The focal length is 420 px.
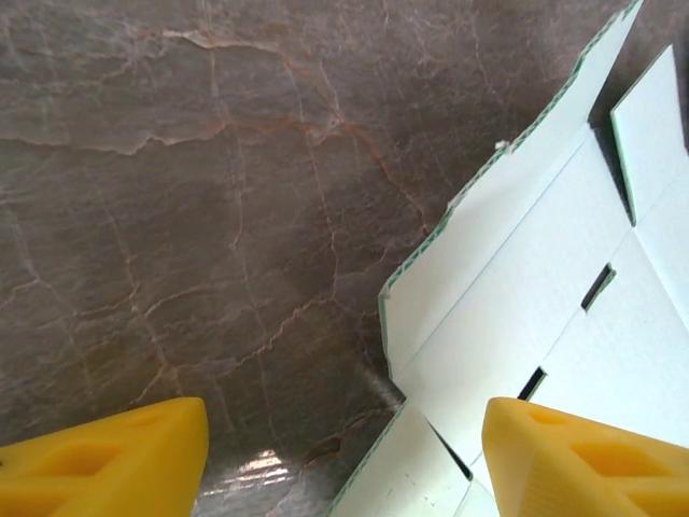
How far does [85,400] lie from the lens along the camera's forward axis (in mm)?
85

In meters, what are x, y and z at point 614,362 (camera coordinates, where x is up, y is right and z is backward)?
(-0.035, 0.094, -0.144)

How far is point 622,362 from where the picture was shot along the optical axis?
0.480 ft

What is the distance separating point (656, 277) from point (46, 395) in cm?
18.7

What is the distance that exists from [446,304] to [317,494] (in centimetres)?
5.9

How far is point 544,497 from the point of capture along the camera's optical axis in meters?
0.067

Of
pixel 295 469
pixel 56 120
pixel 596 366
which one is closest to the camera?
pixel 56 120

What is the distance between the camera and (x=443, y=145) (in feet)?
0.376

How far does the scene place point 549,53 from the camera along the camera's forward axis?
0.128 m

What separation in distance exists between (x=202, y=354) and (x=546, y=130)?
0.109 metres

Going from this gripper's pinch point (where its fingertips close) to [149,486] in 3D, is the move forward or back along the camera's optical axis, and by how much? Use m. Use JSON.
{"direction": "back", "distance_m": 0.026}

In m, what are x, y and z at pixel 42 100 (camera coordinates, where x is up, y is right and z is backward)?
(0.030, -0.056, -0.079)

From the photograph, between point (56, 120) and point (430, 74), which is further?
point (430, 74)

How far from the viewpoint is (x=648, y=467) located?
0.211ft

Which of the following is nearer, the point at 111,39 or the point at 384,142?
the point at 111,39

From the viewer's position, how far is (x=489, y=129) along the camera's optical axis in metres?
0.121

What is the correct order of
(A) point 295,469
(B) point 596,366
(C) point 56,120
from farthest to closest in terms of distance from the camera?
(B) point 596,366, (A) point 295,469, (C) point 56,120

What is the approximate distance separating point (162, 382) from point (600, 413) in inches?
5.48

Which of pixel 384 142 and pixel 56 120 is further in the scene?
pixel 384 142

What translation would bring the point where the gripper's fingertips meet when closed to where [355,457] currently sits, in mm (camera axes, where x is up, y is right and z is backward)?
(-17, 3, -17)

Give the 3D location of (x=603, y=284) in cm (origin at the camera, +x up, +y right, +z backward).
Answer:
(-0.8, 8.8, -14.0)

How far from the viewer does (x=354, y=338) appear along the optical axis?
10.8 cm

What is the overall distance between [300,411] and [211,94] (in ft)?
0.250

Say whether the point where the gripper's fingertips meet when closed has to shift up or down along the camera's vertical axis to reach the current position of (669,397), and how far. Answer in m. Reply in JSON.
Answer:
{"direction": "down", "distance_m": 0.018}

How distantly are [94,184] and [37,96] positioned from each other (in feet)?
0.060

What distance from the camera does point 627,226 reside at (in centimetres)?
14.3

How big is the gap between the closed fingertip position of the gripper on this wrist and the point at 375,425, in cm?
2.2
